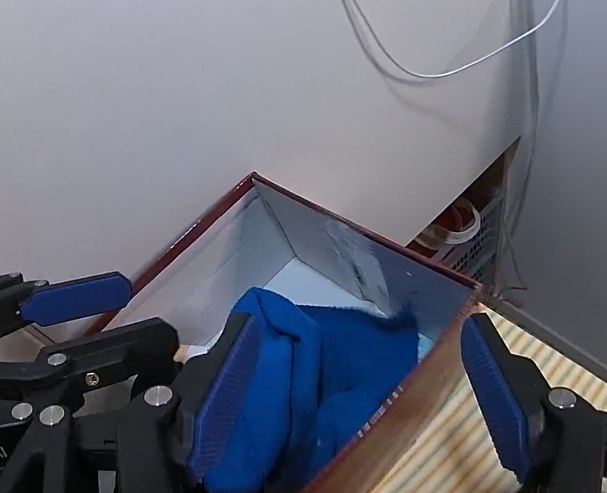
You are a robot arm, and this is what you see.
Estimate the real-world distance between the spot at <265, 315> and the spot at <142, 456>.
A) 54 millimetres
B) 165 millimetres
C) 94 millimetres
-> B
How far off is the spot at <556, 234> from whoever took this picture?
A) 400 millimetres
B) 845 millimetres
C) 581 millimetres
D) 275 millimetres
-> C
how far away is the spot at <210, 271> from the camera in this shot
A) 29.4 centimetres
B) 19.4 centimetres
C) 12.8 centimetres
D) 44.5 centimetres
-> A
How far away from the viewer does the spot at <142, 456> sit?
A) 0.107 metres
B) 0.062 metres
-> B
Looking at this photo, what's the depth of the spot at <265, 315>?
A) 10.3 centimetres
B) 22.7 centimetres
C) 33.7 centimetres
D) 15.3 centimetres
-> B
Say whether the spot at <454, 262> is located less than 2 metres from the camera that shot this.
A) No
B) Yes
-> B
